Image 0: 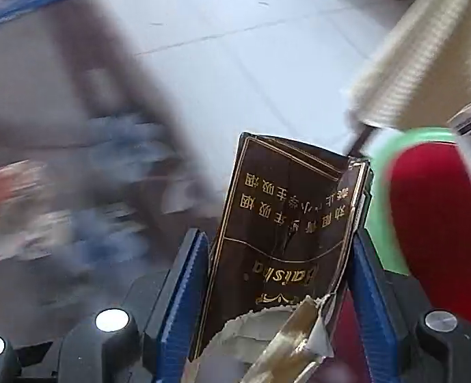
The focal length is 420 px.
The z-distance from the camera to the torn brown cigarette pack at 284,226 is 120 millimetres.
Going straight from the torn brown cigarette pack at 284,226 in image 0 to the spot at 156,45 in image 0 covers 1434 millimetres.
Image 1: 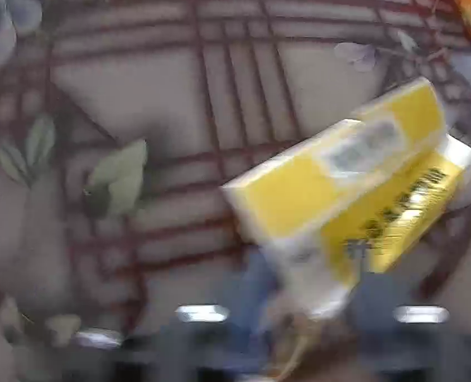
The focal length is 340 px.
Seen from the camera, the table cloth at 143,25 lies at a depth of 170 millimetres.
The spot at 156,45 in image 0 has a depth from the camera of 1421 millimetres.
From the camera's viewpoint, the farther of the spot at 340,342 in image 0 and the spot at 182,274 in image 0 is the spot at 340,342 in image 0.
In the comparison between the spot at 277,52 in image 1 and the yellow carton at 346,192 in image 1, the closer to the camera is the yellow carton at 346,192 in image 1.
